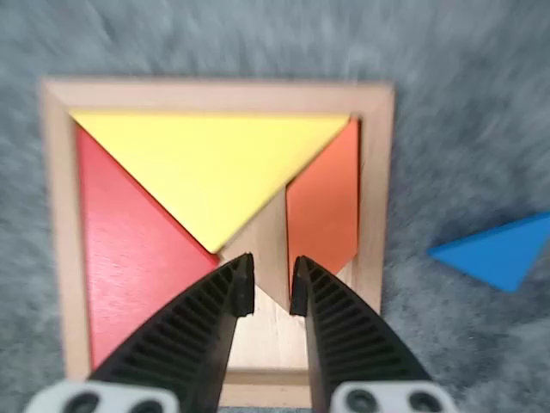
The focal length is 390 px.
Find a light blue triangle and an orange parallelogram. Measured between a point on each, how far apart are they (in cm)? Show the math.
Light blue triangle: pixel (498, 252), depth ≈ 14.4 cm
Orange parallelogram: pixel (321, 216), depth ≈ 13.9 cm
Offset across the image ≈ 6.7 cm
Depth offset = 14.4 − 13.9 = 0.5 cm
Distance = √(offset across the image² + depth offset²) = √(6.7² + 0.5²) = 6.7 cm
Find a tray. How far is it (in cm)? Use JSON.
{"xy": [377, 181], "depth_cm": 13.8}
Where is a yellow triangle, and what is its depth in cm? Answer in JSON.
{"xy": [210, 167], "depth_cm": 13.7}
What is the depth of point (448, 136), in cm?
14.4
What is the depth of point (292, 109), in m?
0.133
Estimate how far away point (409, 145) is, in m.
0.145
